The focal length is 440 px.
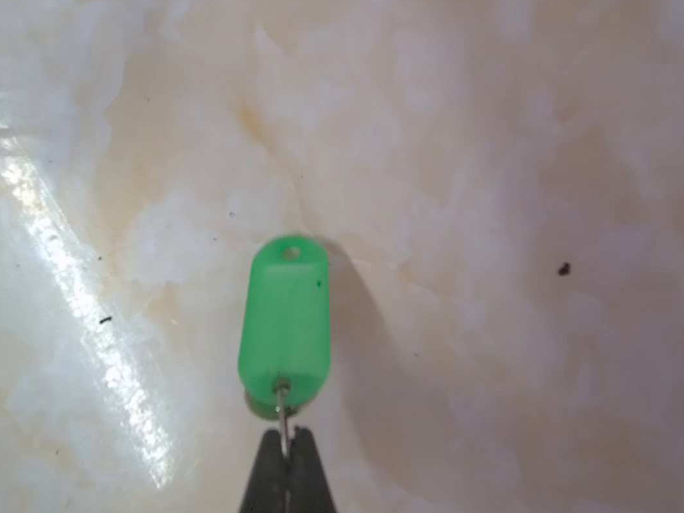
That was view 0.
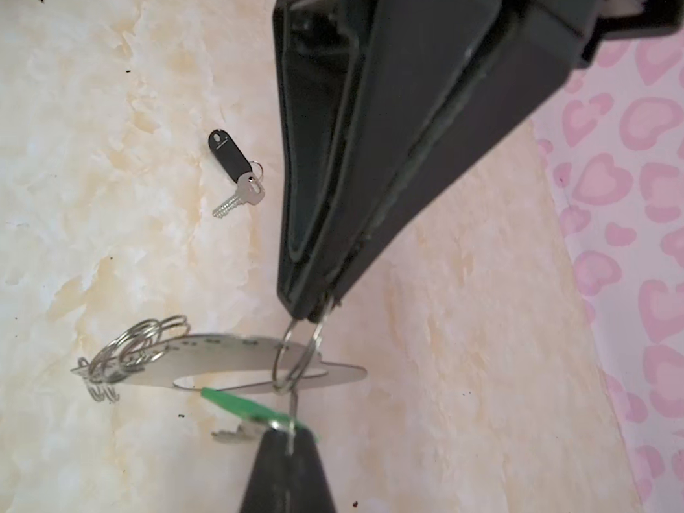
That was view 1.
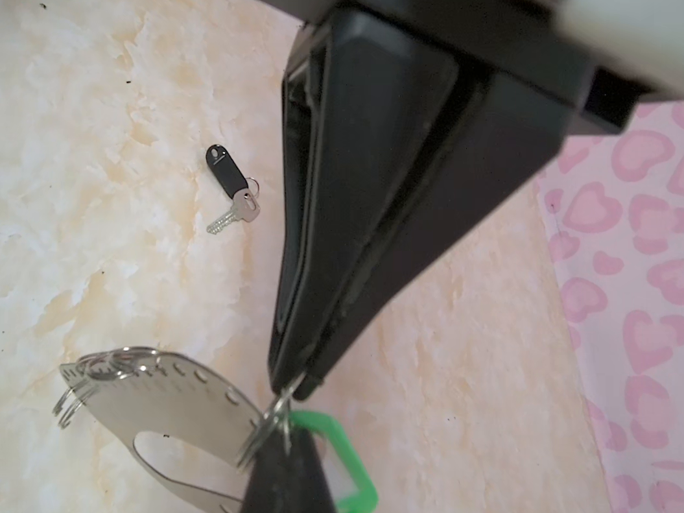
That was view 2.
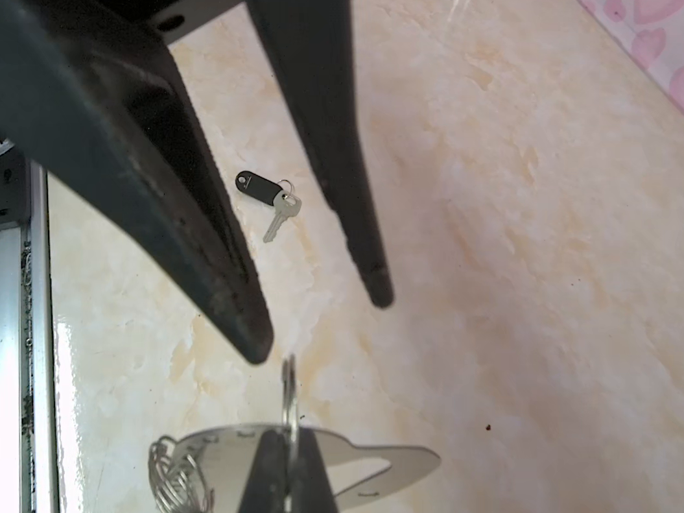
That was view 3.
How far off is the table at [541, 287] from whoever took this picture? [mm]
421

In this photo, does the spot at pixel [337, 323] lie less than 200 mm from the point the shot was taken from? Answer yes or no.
No.

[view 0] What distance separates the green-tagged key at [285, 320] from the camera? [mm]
109

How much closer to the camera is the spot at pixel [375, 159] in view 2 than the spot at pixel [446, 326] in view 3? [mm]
309

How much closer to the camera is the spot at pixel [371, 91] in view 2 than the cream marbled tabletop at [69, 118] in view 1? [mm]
203

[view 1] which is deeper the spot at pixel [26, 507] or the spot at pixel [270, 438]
spot at pixel [26, 507]

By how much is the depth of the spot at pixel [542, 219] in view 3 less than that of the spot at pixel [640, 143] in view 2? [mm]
199

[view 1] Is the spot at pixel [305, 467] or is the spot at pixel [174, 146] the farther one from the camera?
spot at pixel [174, 146]

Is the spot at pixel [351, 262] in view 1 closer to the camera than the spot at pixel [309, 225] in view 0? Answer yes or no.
Yes.

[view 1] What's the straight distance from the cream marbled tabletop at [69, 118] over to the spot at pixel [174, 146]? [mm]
75

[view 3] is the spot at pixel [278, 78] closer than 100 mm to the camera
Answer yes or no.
Yes.

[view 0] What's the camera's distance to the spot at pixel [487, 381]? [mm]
149

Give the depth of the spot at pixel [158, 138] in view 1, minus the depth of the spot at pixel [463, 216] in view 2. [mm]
227

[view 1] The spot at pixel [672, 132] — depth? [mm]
618

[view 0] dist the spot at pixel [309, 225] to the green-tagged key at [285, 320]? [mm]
33

